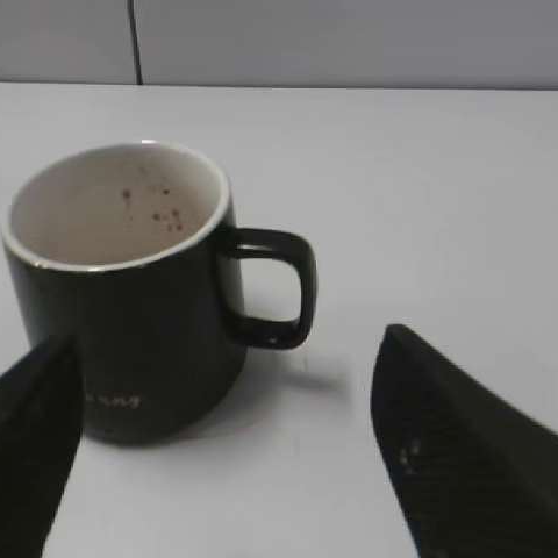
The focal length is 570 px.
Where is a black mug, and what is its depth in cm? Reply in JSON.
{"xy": [124, 247], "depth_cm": 26.3}
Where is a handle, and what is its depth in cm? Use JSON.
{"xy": [290, 249], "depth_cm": 20.3}
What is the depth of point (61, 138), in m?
0.410
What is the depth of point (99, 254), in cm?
25.3
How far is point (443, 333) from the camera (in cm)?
26.4
